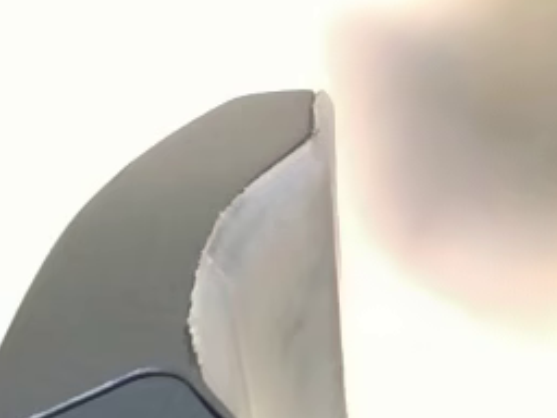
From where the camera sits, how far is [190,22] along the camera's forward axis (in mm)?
240

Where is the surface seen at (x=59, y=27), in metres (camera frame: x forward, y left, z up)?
(0.244, 0.062, 0.052)

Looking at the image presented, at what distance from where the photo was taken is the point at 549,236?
0.269 metres

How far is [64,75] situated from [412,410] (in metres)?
0.174

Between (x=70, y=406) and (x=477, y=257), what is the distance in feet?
0.718

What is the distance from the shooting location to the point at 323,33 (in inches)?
9.35

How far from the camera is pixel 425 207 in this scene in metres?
0.267

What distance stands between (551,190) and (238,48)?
10.5 centimetres

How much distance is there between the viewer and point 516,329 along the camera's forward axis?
11.47 inches

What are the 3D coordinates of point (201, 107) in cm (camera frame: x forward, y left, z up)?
(25.4, 2.3, 3.0)

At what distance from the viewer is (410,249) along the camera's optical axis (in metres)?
0.276

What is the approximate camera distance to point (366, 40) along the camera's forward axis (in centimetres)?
23.8

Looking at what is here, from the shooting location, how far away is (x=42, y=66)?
0.252 m

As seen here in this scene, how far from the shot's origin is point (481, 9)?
23.0 centimetres

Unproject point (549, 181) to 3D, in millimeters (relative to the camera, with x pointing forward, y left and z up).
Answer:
(257, -84, 8)
